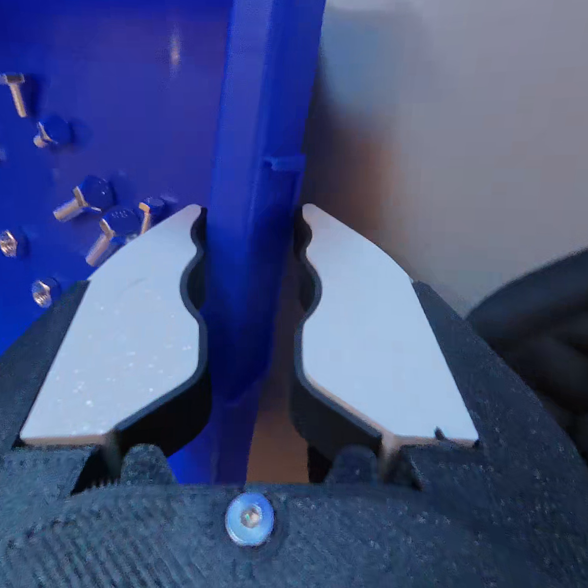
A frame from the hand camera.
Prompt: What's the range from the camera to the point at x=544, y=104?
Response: ~11.4 centimeters

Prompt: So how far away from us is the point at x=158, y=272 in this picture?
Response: ~9.4 centimeters

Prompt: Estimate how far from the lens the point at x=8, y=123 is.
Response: ~20.2 centimeters

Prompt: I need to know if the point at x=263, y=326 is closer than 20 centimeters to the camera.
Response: Yes

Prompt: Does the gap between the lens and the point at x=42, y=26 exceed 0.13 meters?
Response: Yes

